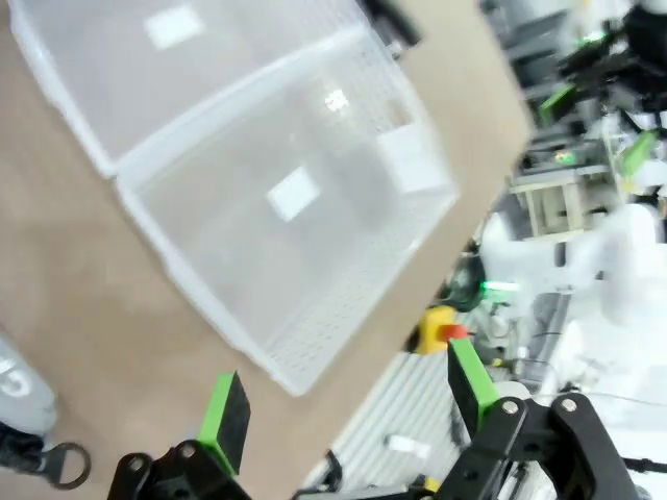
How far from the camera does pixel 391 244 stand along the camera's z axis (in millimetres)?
396

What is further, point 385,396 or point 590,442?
point 385,396

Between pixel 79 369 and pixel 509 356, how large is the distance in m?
0.93

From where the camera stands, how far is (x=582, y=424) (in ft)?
0.26

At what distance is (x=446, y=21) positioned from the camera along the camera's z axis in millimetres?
562

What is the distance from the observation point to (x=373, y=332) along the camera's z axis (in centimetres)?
43.5

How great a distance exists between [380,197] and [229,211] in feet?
0.62

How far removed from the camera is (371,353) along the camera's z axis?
0.43m

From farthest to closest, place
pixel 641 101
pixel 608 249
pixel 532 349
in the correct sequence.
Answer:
pixel 532 349
pixel 608 249
pixel 641 101

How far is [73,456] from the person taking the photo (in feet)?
0.74

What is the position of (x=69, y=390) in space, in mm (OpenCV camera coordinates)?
(-210, 106, 233)

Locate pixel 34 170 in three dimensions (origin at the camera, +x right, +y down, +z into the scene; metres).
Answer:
(-0.234, -0.066, 0.223)

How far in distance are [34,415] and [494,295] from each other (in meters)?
0.79

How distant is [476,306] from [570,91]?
55.0 centimetres

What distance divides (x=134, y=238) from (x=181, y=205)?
49mm

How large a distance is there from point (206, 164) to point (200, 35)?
0.432ft

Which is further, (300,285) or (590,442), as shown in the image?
(300,285)

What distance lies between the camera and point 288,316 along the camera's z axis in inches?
14.26

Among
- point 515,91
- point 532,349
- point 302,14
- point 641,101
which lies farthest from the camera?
point 532,349

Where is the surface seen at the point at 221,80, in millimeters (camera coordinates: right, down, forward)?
(-108, -165, 321)

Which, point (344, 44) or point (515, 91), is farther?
point (515, 91)

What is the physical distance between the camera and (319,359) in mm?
302

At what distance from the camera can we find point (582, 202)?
219.0 cm
